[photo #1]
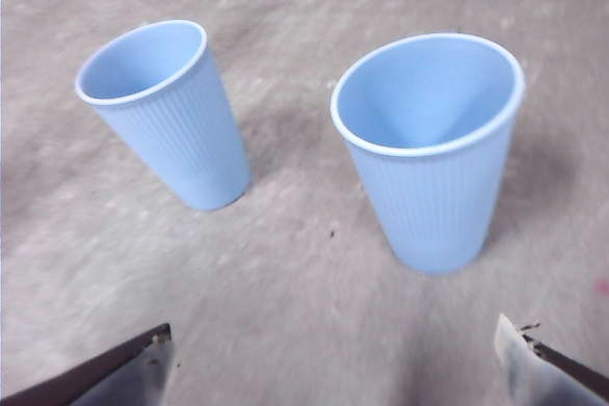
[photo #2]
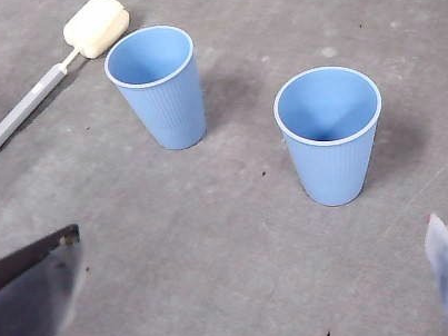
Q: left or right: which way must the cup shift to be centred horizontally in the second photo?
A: Left.
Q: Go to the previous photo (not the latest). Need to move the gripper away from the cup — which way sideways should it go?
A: Right.
